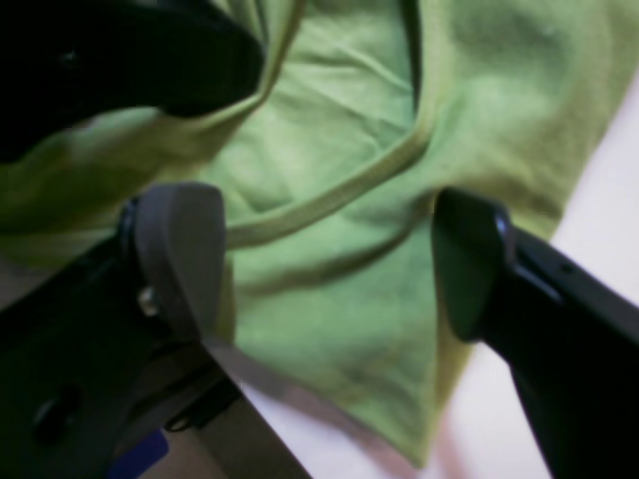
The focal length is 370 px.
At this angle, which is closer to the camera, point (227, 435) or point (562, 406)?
point (562, 406)

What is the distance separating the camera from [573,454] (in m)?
0.060

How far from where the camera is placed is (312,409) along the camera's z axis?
0.495 ft

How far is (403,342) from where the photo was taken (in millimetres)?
118

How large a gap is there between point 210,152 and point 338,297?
6.9 centimetres

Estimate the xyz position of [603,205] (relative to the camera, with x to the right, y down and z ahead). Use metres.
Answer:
(0.114, -0.014, 0.143)

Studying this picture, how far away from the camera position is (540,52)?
11.6 centimetres

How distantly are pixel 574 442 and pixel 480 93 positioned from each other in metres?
0.103

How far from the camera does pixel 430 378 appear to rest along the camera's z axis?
0.118 metres

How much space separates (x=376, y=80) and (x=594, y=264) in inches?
4.43

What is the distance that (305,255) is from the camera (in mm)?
124

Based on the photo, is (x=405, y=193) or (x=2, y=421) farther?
(x=405, y=193)

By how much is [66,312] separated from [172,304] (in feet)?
0.066

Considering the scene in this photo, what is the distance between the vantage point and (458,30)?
0.123 meters

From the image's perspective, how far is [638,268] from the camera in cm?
14.1

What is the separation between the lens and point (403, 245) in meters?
0.123

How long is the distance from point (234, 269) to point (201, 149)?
0.045 metres

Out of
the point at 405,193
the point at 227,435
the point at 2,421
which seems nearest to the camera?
the point at 2,421

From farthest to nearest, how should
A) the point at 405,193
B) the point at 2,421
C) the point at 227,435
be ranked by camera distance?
the point at 227,435 → the point at 405,193 → the point at 2,421

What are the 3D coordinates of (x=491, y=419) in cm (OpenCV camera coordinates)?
(6.9, 7.2, 14.4)

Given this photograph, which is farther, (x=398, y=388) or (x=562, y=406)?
(x=398, y=388)

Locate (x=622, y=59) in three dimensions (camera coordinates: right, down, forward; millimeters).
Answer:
(100, -59, 117)
